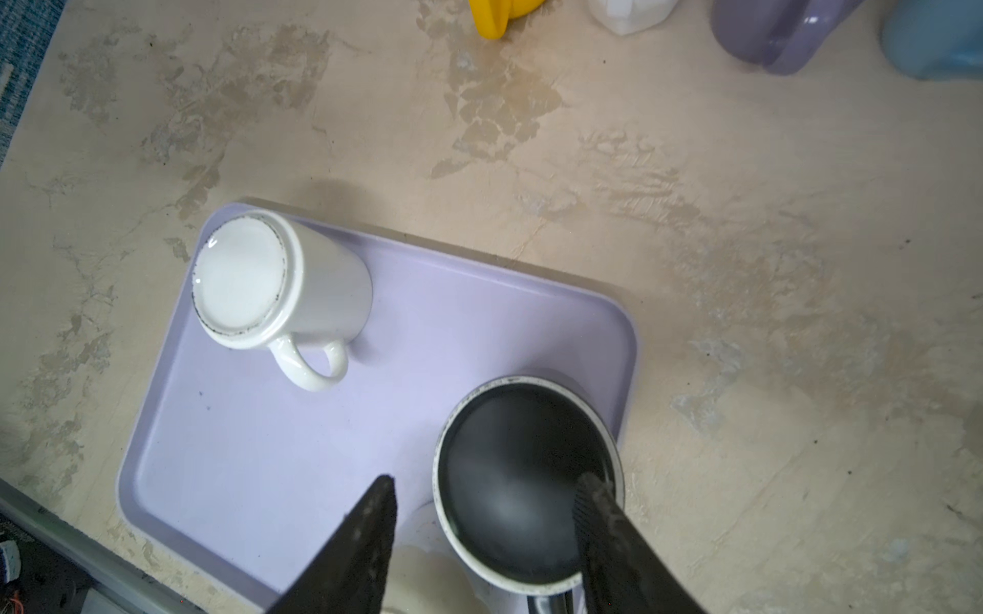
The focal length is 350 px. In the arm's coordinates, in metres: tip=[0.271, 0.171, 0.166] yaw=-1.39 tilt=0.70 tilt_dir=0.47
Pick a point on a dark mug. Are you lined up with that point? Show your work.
Dark mug: at (511, 531)
Going straight down, the gripper lands at: (511, 457)
Gap right in the picture ≈ -0.001 m
Gap up in the picture ≈ -0.026 m
Picture right, in the arm's axes = (cos(yaw), sin(yaw)) = (cos(-1.39), sin(-1.39)) = (0.180, -0.984)
Picture up, in the arm's axes = (-sin(yaw), cos(yaw)) = (0.984, 0.180)
Move = gap right × picture right + gap up × picture up = -0.001 × (0.180, -0.984) + (-0.026) × (0.984, 0.180) = (-0.026, -0.004) m
New position = tip + move = (0.271, 0.171) + (-0.026, -0.004) = (0.245, 0.167) m
Distance to move = √((-0.026)² + (-0.004)²) = 0.026 m
Lined up (within 0.02 m)? 0.026 ≥ 0.02, so no
